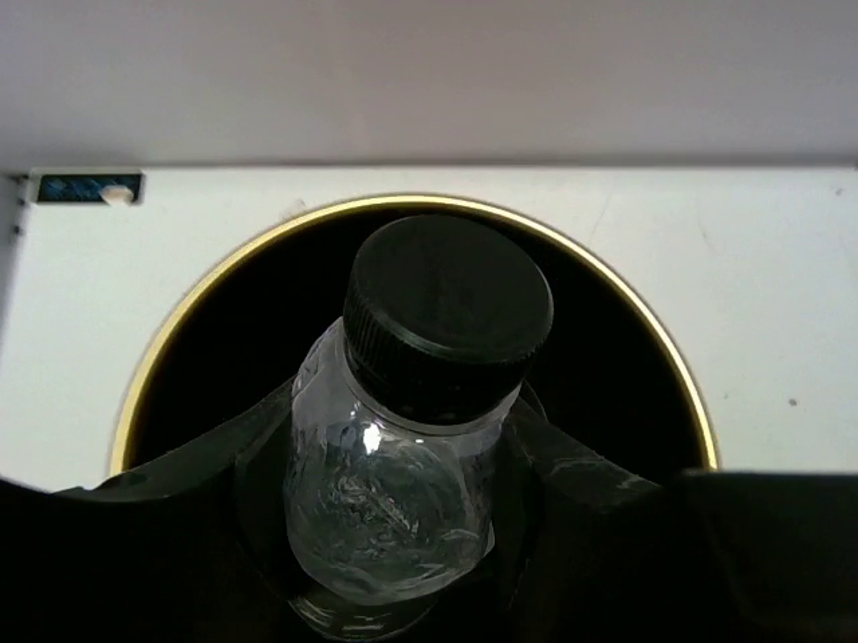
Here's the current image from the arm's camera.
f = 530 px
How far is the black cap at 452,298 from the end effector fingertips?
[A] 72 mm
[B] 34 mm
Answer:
A
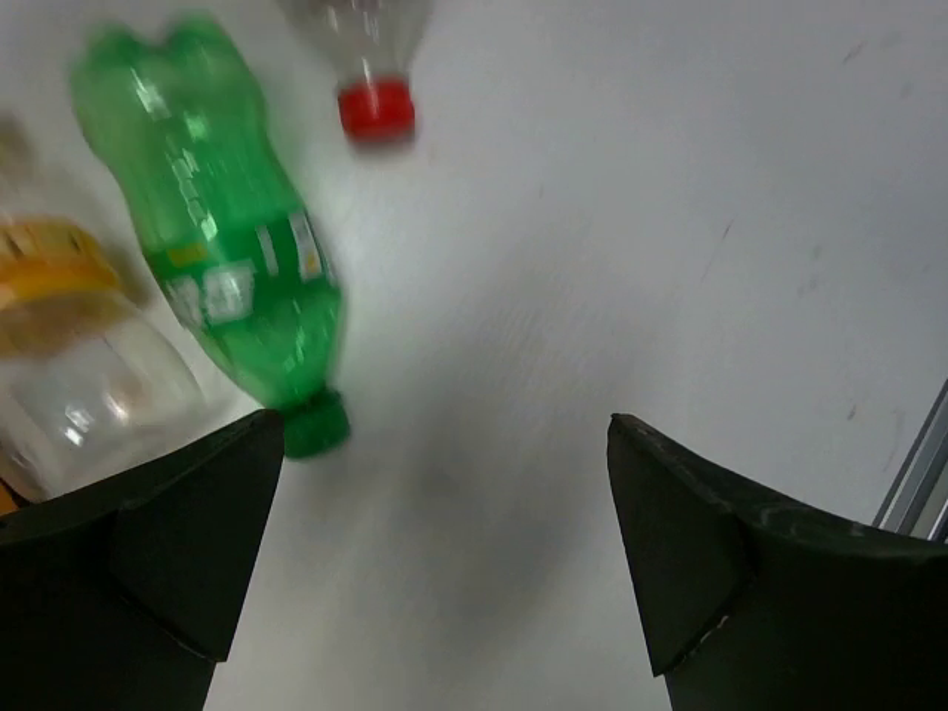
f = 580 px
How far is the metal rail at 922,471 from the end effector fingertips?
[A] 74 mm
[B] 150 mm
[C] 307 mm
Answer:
C
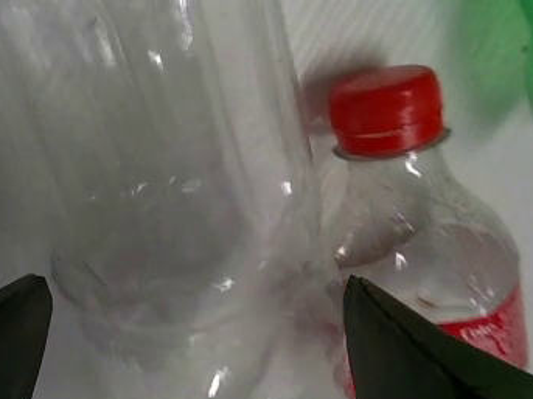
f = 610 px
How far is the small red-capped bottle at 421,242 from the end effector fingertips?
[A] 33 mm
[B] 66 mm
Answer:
B
